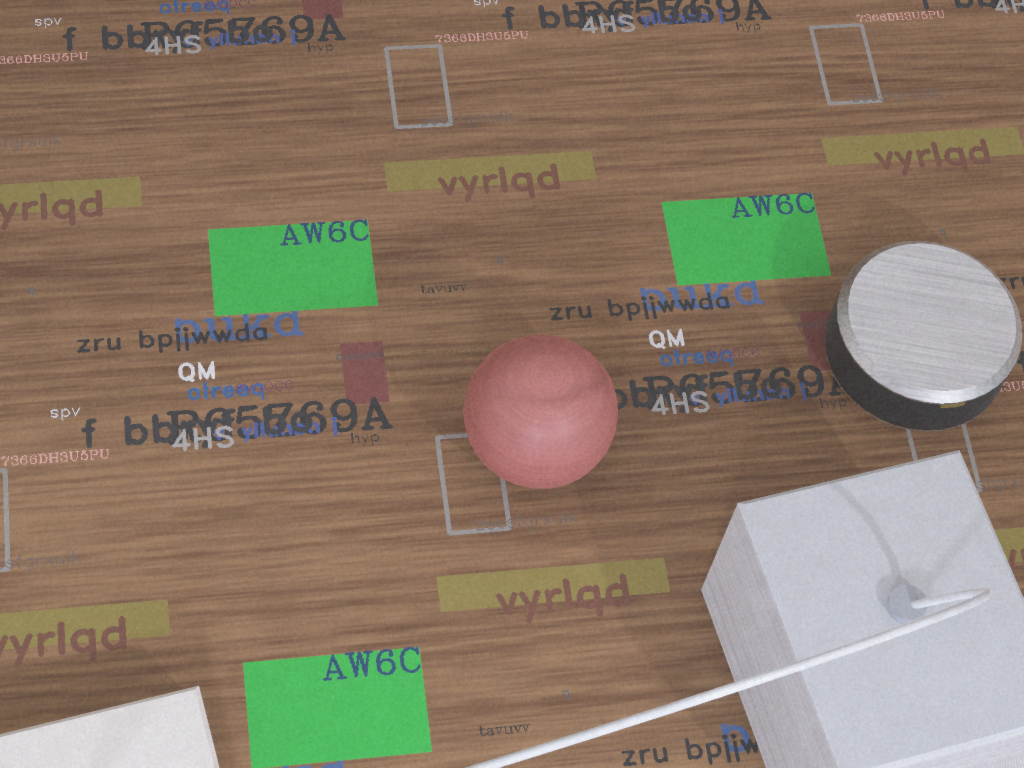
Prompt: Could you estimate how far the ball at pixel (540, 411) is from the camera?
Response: 36.8 in.

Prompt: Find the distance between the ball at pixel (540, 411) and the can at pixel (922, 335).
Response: 7.4 in.

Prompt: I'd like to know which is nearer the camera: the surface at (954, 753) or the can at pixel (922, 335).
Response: The surface at (954, 753).

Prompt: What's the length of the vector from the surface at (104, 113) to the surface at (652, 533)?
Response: 13.0 in.

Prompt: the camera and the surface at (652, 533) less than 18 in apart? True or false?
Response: False.

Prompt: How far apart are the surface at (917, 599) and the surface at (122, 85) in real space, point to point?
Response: 18.0 in.

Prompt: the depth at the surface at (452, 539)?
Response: 38.2 in.

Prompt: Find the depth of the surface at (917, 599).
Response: 34.3 in.

